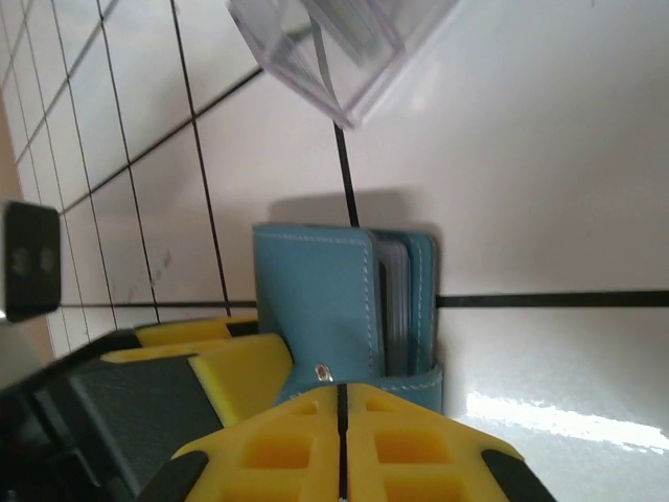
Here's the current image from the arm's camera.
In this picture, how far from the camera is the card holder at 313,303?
about 14.3 cm

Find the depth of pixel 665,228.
about 8.7 cm

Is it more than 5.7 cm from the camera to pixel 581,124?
yep

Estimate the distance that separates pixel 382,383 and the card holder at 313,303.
about 3.6 cm

